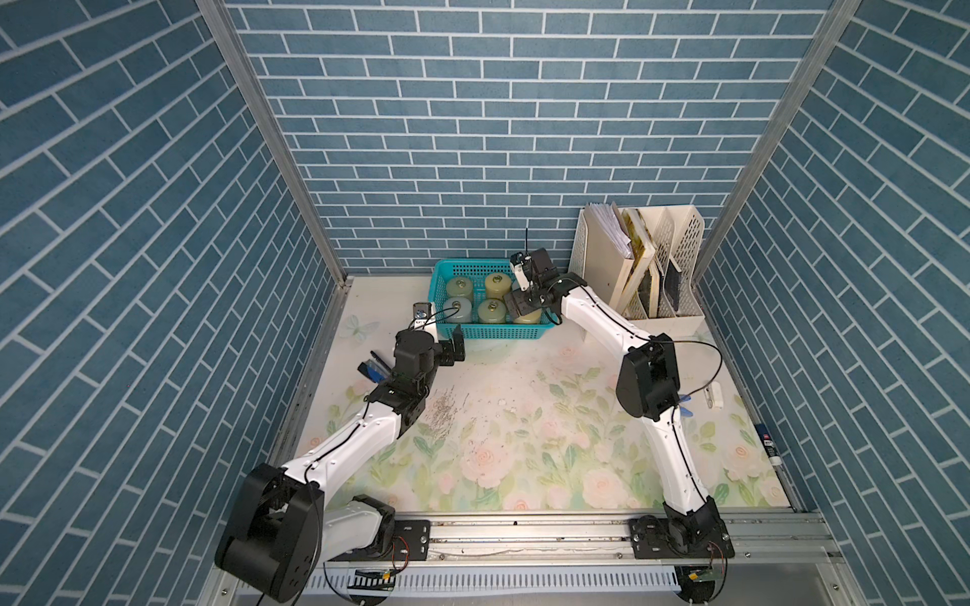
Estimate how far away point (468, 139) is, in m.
0.920
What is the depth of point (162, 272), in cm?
61.3
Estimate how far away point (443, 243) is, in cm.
117.5
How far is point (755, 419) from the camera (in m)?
0.981
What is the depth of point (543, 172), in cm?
99.1
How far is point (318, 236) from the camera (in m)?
1.124
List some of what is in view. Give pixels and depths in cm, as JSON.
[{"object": "papers in organizer", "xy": [607, 216], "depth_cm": 96.3}, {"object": "yellow book in organizer", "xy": [638, 249], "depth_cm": 94.4}]
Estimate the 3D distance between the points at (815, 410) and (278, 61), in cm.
136.9
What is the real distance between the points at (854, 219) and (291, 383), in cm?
133.0
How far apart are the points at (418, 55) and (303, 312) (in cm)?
72.5
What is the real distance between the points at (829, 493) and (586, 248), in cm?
74.6
